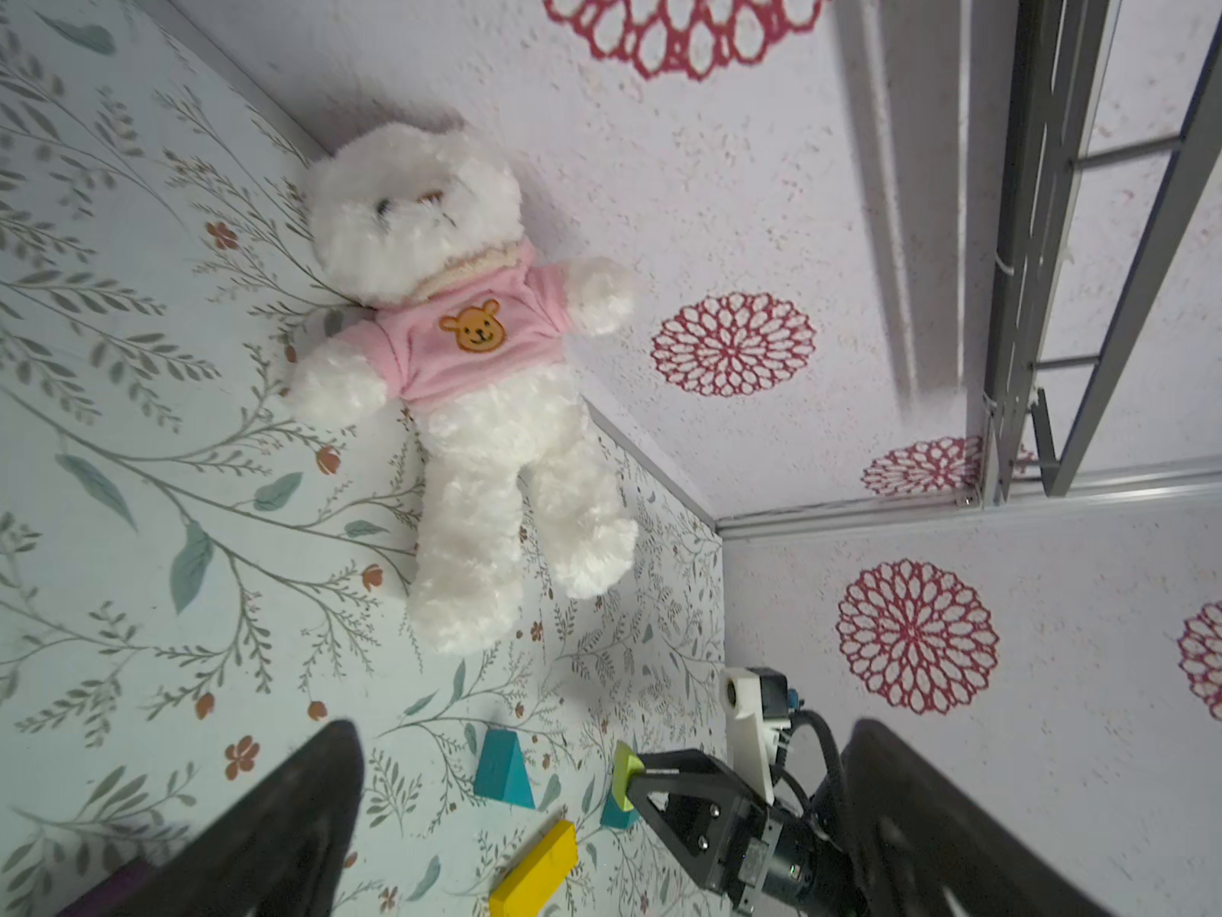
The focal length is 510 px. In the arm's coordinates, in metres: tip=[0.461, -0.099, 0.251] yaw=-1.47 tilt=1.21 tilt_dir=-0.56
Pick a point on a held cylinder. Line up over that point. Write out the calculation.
Held cylinder: pixel (626, 774)
Going straight down, the gripper lands at: (119, 699)
Error right in the image ≈ 0.289 m
Error up in the image ≈ -0.061 m
Image right, in the arm's axes = (cos(yaw), sin(yaw)) = (cos(-1.47), sin(-1.47)) = (0.101, -0.995)
Image up, in the arm's axes = (-sin(yaw), cos(yaw)) = (0.995, 0.101)
Move = error right * image right + error up * image up = 0.289 * (0.101, -0.995) + (-0.061) * (0.995, 0.101) = (-0.032, -0.294) m
New position = tip + move = (0.461, -0.099) + (-0.032, -0.294) = (0.429, -0.393) m
Length of the move = sqrt((-0.032)^2 + (-0.294)^2) = 0.296 m
Lined up already (within 0.02 m)? 0.296 >= 0.02, so no
